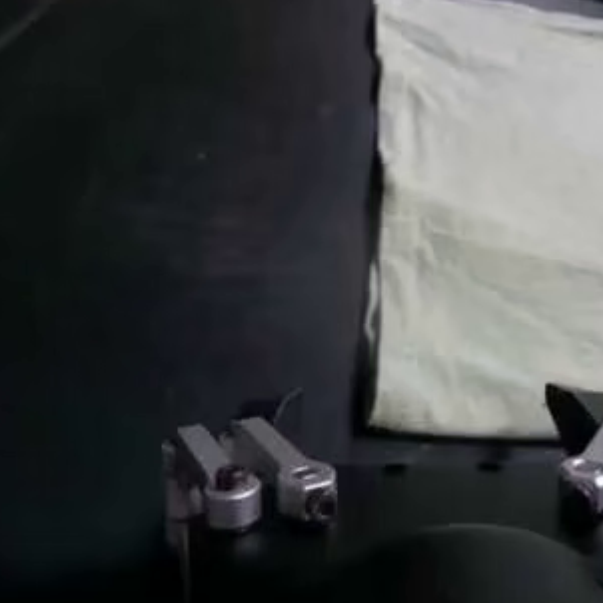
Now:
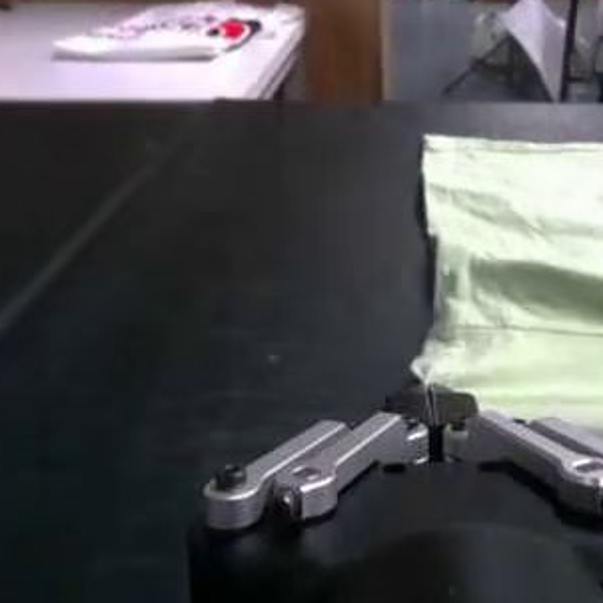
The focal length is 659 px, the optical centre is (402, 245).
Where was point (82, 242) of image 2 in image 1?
[24, 27]
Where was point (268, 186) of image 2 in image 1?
[211, 7]
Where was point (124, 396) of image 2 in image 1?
[66, 166]
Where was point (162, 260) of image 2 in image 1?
[104, 57]
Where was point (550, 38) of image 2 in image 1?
out of view
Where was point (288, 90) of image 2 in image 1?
out of view
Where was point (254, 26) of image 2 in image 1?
out of view
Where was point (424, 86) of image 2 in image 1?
out of view
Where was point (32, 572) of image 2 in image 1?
out of view
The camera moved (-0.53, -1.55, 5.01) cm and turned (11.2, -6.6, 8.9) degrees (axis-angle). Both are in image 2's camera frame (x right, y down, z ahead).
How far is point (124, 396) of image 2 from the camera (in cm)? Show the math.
In image 1: (66, 166)
Lens distortion: small
Without the rotation = (66, 166) rotated by (-11.2, 6.6, -8.9) degrees = (158, 340)
Disparity in y = 340 − 396 = -56 px
Pixels from centre = 340 − 245 = 95 px
Depth = (focal length × move down − pixels from centre × move ahead) / disparity = (659 × (-1.55) − 95 × 5.01) / (-56) = (-1021.45 − 475.95) / (-56) = -1497.4 / (-56) = 26.7 cm
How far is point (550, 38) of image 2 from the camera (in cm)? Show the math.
In image 1: out of view, so can't triangulate
Depth by eye ≈ 331.1 cm
